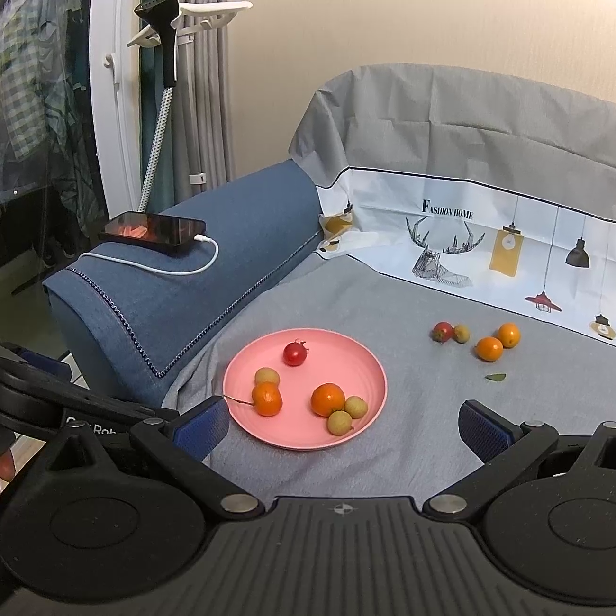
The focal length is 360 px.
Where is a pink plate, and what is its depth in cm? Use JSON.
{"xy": [272, 434], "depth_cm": 37.8}
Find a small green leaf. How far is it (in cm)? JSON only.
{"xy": [496, 377], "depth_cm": 46.9}
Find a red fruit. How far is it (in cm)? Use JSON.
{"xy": [443, 332], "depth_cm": 52.7}
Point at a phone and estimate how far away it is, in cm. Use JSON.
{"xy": [154, 231], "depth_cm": 41.9}
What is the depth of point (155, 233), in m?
0.414
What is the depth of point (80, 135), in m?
1.286
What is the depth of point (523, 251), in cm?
69.3
